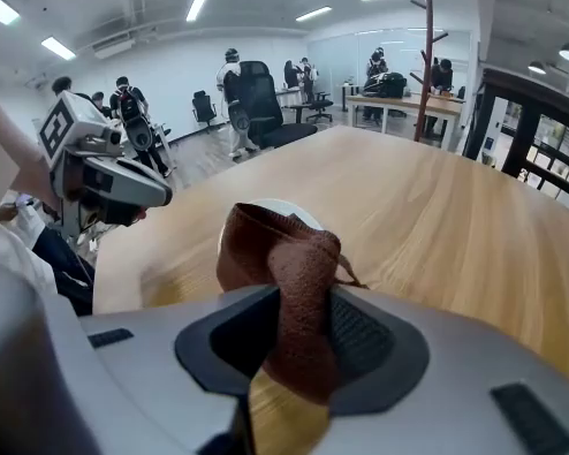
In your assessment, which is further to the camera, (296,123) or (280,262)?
(296,123)

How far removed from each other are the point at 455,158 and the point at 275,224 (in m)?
0.524

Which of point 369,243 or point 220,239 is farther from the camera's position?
point 220,239

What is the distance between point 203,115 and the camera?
3.928m

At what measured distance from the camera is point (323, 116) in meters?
3.699

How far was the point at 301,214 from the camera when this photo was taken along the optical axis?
0.788 feet

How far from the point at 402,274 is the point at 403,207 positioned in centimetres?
11.8

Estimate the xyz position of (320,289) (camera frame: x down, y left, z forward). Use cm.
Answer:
(3.7, -2.1, 10.0)

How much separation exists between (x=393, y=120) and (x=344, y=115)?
1231mm

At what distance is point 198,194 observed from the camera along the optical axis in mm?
345

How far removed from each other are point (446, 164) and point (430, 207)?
0.693 feet

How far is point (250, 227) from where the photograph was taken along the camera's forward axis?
0.405ft

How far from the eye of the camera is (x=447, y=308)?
128 mm

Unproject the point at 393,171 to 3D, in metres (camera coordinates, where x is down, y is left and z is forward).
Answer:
(-0.112, -0.225, 0.304)

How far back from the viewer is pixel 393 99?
1.078 m

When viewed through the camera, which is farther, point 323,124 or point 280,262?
point 323,124

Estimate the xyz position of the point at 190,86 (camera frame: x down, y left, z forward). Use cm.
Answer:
(-363.0, 263.4, 345.5)

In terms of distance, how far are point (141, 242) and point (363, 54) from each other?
18.282ft

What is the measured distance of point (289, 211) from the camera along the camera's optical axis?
0.250 m

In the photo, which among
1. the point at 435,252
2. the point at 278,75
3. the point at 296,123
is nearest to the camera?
the point at 435,252

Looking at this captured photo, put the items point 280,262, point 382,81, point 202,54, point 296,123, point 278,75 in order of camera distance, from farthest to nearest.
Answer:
point 278,75
point 202,54
point 296,123
point 382,81
point 280,262

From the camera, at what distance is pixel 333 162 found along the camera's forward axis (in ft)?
1.173

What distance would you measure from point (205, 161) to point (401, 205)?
303.1 centimetres
